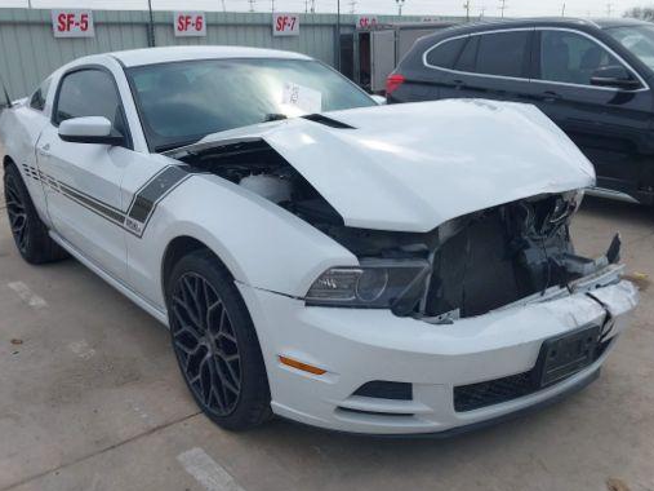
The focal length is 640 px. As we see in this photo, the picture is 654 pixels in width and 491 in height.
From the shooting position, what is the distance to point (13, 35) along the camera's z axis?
13.4 meters

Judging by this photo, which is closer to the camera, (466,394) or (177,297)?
(466,394)

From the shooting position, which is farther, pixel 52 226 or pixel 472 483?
pixel 52 226

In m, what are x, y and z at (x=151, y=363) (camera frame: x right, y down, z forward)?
(-0.89, 0.60, 3.22)

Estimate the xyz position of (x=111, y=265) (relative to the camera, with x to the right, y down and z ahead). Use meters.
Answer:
(-1.15, 0.11, 3.39)

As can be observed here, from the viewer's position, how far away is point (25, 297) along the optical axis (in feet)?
13.6

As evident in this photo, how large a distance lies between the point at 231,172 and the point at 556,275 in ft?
4.74

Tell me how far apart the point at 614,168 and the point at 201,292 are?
154 inches

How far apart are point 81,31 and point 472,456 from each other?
46.6 feet

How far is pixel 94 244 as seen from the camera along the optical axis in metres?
3.52

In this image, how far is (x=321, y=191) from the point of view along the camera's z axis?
2214 mm

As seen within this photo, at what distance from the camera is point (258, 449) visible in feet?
8.19

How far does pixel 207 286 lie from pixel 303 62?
79.2 inches

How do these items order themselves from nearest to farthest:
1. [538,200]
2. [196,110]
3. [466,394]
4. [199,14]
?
[466,394] → [538,200] → [196,110] → [199,14]

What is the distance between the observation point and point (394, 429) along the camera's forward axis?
217 centimetres

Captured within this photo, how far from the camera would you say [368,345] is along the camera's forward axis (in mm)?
2051

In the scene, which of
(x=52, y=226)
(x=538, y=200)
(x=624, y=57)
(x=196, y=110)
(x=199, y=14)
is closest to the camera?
(x=538, y=200)

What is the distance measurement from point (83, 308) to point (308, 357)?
7.60ft

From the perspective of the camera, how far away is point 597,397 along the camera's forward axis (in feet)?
9.24

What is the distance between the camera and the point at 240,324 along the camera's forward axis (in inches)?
91.3

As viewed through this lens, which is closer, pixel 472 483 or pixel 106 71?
pixel 472 483

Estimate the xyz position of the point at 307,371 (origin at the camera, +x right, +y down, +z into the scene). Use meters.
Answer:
(-0.07, 0.43, 2.16)

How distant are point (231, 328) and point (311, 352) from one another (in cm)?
40
